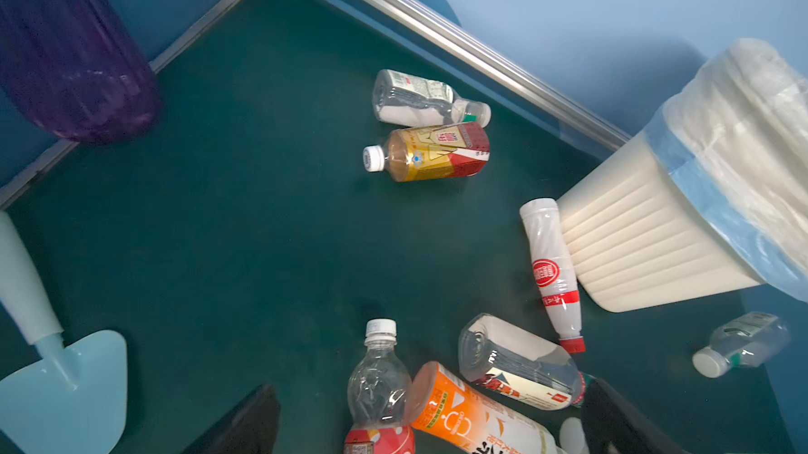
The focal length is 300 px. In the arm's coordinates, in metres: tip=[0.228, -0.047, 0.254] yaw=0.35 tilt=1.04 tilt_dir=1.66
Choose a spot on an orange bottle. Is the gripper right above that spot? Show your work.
Orange bottle: at (433, 151)
Where the gripper would land: (321, 401)
Error right in the image ≈ 0.091 m
Error up in the image ≈ 0.263 m
Image right, in the arm's axes = (cos(yaw), sin(yaw)) = (cos(0.35), sin(0.35)) = (0.939, 0.343)
Image up, in the arm's axes = (-sin(yaw), cos(yaw)) = (-0.343, 0.939)
Move = error right · image right + error up · image up = 0.091 · (0.939, 0.343) + 0.263 · (-0.343, 0.939) = (-0.005, 0.278) m
Goal = tip + move = (0.228, -0.047) + (-0.005, 0.278) = (0.223, 0.231) m
Distance to move = √((-0.005)² + 0.278²) = 0.278 m
Lined up (within 0.02 m)? 0.278 ≥ 0.02, so no
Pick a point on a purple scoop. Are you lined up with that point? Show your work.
Purple scoop: at (77, 75)
Where the gripper would land: (321, 401)
Error right in the image ≈ -0.240 m
Error up in the image ≈ 0.223 m
Image right, in the arm's axes = (cos(yaw), sin(yaw)) = (cos(0.35), sin(0.35)) = (0.939, 0.343)
Image up, in the arm's axes = (-sin(yaw), cos(yaw)) = (-0.343, 0.939)
Move = error right · image right + error up · image up = -0.240 · (0.939, 0.343) + 0.223 · (-0.343, 0.939) = (-0.302, 0.127) m
Goal = tip + move = (0.228, -0.047) + (-0.302, 0.127) = (-0.074, 0.080) m
Distance to move = √((-0.302)² + 0.127²) = 0.328 m
Lined up (within 0.02 m)? 0.328 ≥ 0.02, so no
